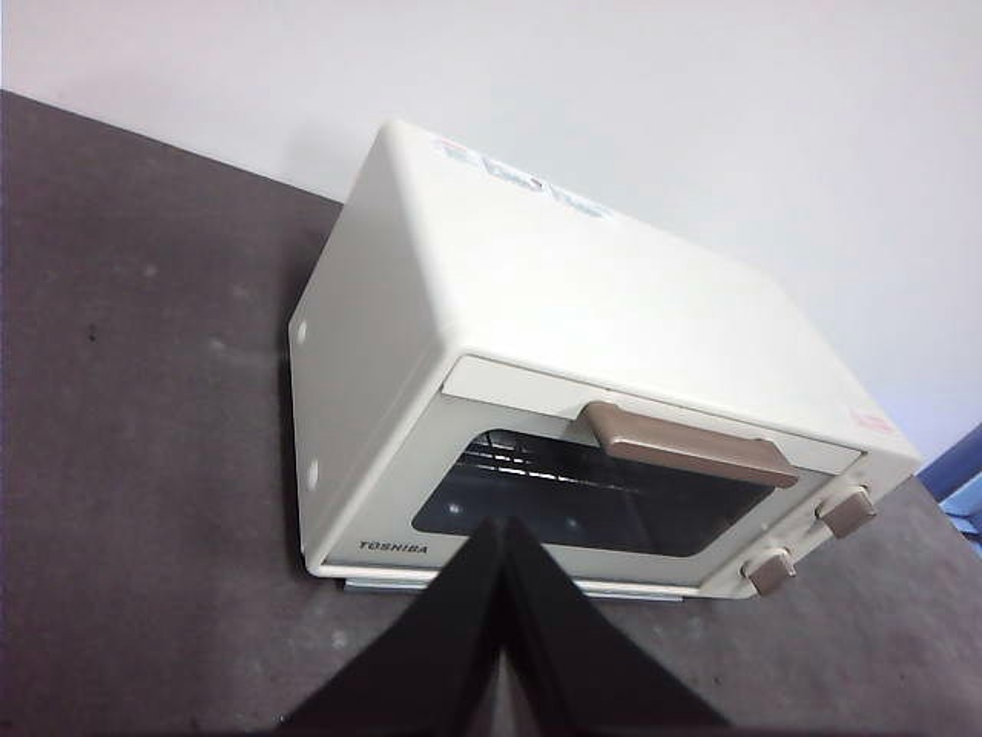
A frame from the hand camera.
Looking at this frame, should the TCP go left to align with the oven located at x=539, y=292?
nope
How far does the hand have to reach forward to get level with the oven located at x=539, y=292?
about 0.235 m
